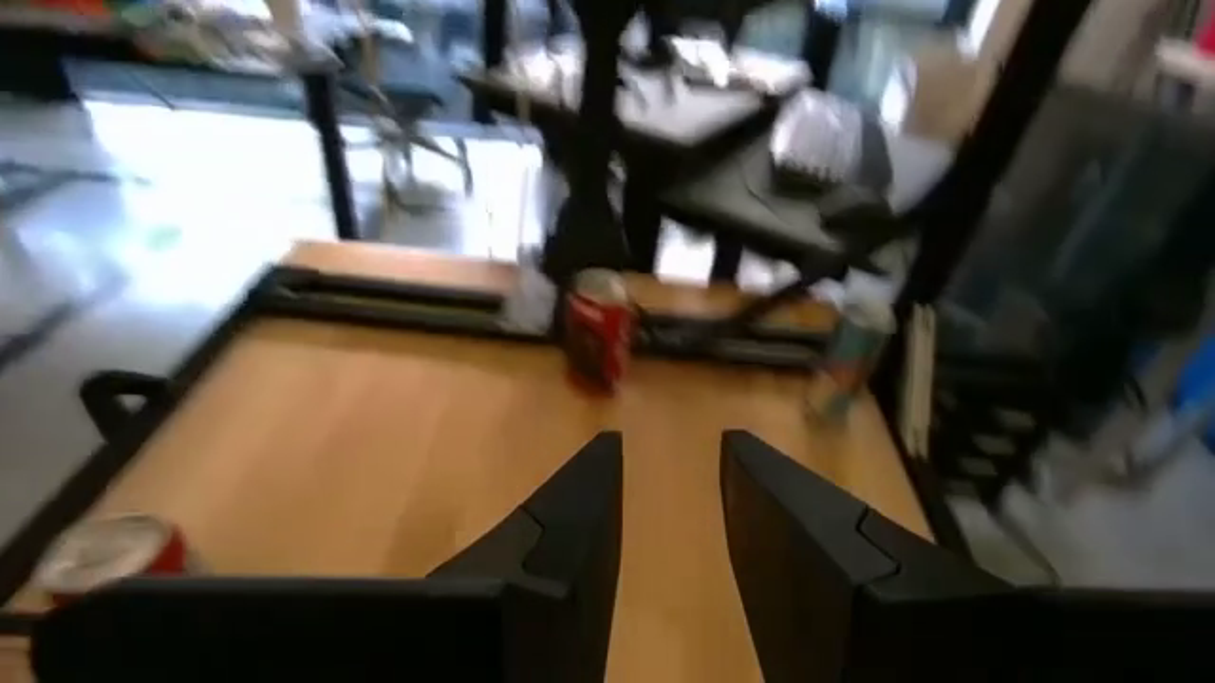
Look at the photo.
the red cola can @ (597,340) end-to-end length: 4.9 inches
the red cola can @ (597,340) physical width: 2.7 inches
farther target (the Coke can @ (111,549), the red cola can @ (597,340)): the red cola can
